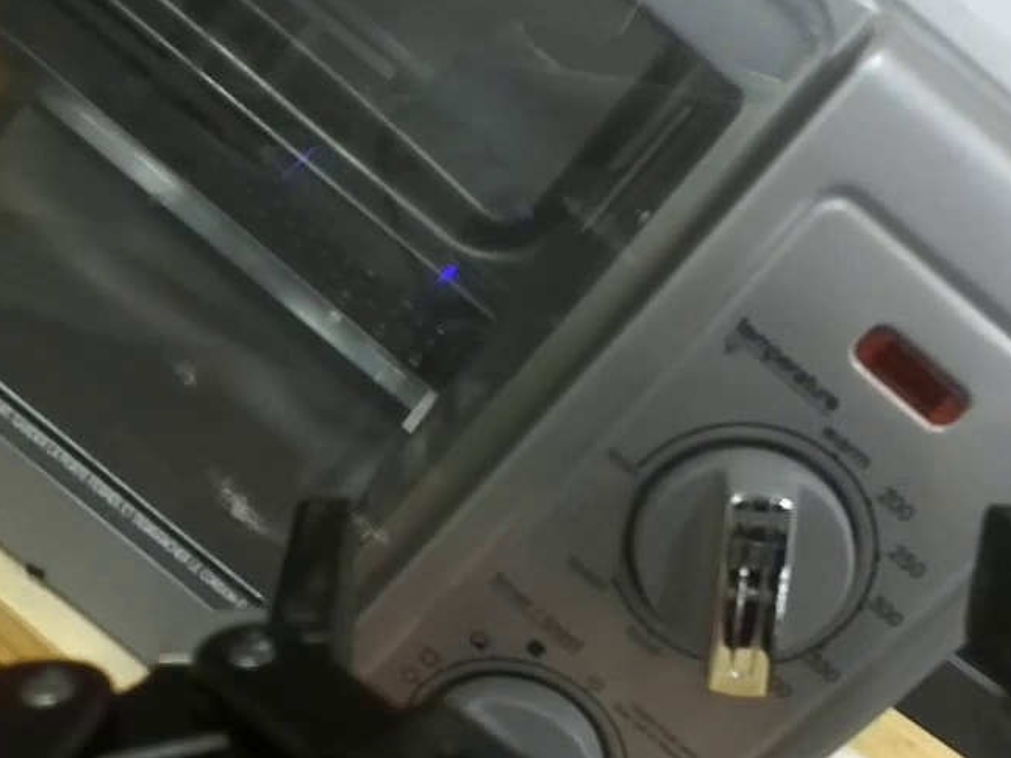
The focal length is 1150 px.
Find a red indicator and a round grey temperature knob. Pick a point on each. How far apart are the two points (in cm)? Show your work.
Red indicator: at (893, 360), depth ≈ 18.2 cm
Round grey temperature knob: at (741, 550), depth ≈ 18.3 cm
Difference in the image plane ≈ 3.9 cm
Depth difference = 18.3 - 18.2 = 0.1 cm
Straight-line distance = √(difference in the image plane² + depth difference²) = √(3.9² + 0.1²) = 3.9 cm
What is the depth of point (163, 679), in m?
0.118
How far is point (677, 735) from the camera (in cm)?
20.8
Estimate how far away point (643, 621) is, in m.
0.199
